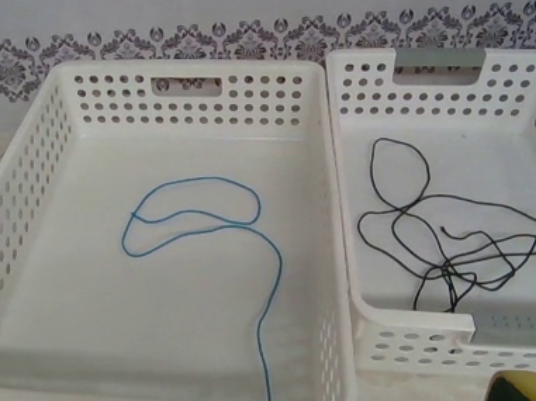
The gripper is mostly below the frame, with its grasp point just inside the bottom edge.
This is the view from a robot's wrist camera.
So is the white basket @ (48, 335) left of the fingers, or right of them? Left.
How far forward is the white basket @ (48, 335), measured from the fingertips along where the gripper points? Roughly 24.9 centimetres ahead of the tips.
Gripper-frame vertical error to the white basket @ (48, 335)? It's 20.0 centimetres down.
